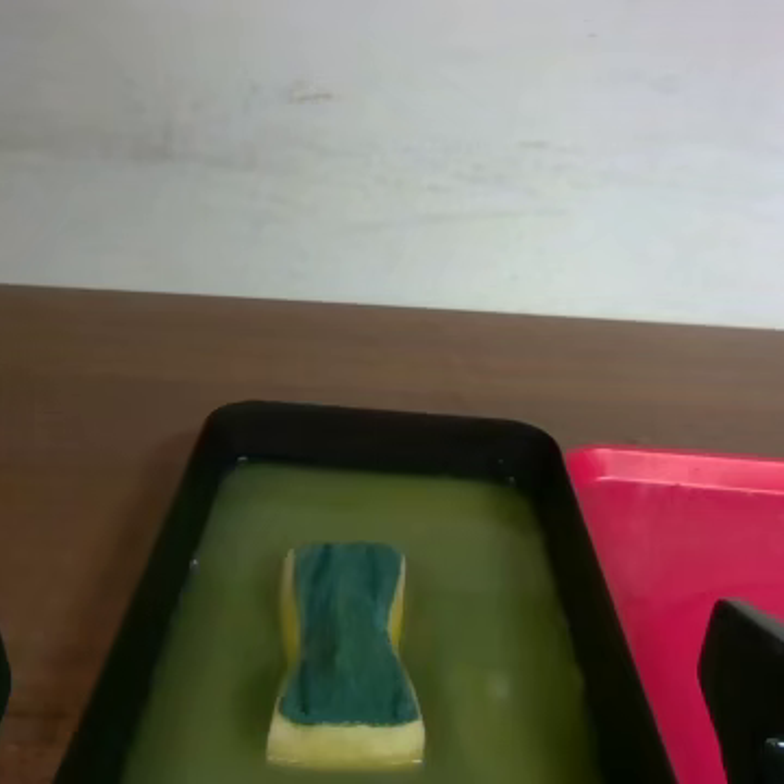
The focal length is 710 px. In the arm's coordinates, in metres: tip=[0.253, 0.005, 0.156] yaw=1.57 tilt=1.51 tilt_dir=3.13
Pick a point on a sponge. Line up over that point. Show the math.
Sponge: pixel (345, 721)
Going straight down, the gripper lands: below the picture
Gap right in the picture ≈ 0.006 m
Gap up in the picture ≈ 0.087 m
Picture right, in the arm's axes = (cos(yaw), sin(yaw)) = (cos(1.57), sin(1.57)) = (0.001, 1.000)
Picture up, in the arm's axes = (-sin(yaw), cos(yaw)) = (-1.000, 0.001)
Move = gap right * picture right + gap up * picture up = 0.006 * (0.001, 1.000) + 0.087 * (-1.000, 0.001) = (-0.087, 0.006) m
Target = tip + move = (0.253, 0.005) + (-0.087, 0.006) = (0.166, 0.011) m
Length of the move = sqrt((-0.087)^2 + 0.006^2) = 0.087 m
Lined up before moving (within 0.02 m)? 0.087 >= 0.02, so no
